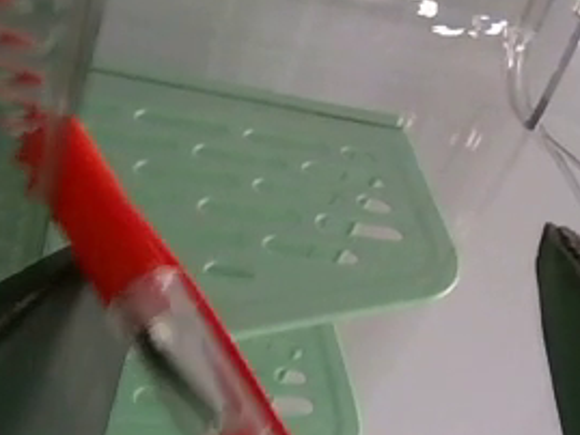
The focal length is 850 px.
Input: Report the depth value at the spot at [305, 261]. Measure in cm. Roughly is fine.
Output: 22
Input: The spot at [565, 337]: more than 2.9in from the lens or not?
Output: yes
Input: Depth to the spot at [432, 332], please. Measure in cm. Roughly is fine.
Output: 50
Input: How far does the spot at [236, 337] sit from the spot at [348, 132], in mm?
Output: 104
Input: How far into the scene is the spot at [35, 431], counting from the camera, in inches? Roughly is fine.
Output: 4
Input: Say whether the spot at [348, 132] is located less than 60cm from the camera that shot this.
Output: yes
